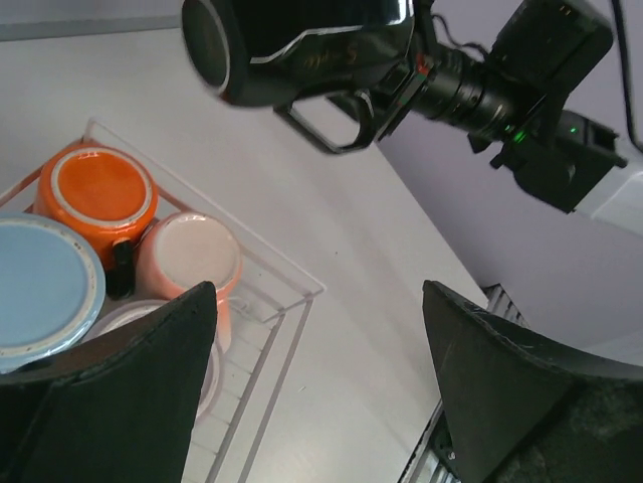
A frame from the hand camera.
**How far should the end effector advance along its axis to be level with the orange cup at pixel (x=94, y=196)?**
0.138 m.

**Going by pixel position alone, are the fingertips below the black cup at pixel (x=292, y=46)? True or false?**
True.

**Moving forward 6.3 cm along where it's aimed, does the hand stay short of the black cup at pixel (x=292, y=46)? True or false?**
True.

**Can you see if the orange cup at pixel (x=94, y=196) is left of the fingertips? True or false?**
True.

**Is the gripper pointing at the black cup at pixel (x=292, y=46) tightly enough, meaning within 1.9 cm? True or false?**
False.

